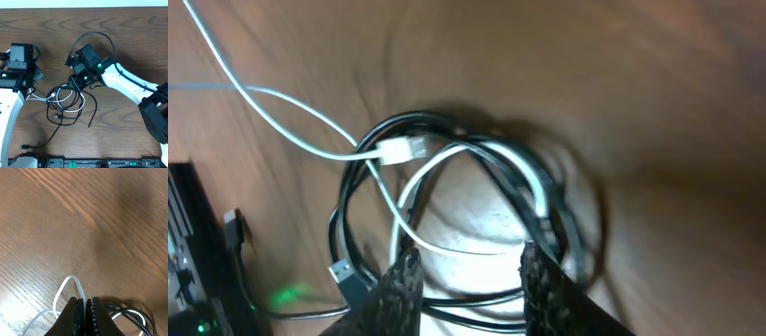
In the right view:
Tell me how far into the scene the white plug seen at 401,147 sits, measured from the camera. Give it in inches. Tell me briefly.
6.8 inches.
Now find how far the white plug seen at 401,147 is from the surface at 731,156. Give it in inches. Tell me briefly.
It comes to 5.8 inches.
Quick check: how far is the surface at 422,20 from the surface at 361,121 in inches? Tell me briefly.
Close to 3.1 inches.
